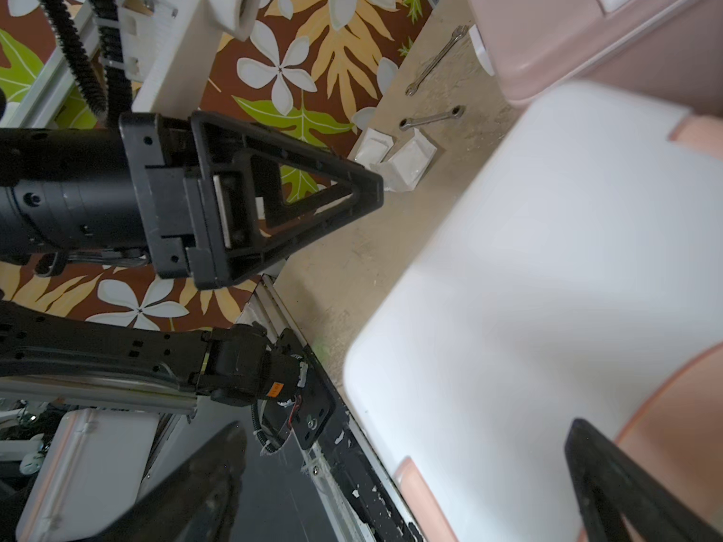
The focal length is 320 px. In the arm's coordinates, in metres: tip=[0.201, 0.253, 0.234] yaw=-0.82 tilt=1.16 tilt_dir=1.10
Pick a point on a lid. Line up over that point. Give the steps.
Lid: pixel (546, 19)
Spot straight below the gripper: (500, 452)
Error right in the image ≈ 0.078 m
Error up in the image ≈ 0.248 m
Image right, in the arm's axes = (cos(yaw), sin(yaw)) = (cos(-0.82), sin(-0.82)) = (0.682, -0.731)
Image up, in the arm's axes = (-sin(yaw), cos(yaw)) = (0.731, 0.682)
Move = error right × image right + error up × image up = 0.078 × (0.682, -0.731) + 0.248 × (0.731, 0.682) = (0.234, 0.112) m
New position = tip + move = (0.201, 0.253) + (0.234, 0.112) = (0.435, 0.365) m
Distance to move = √(0.234² + 0.112²) = 0.259 m
Lined up before moving (within 0.02 m)? 0.259 ≥ 0.02, so no
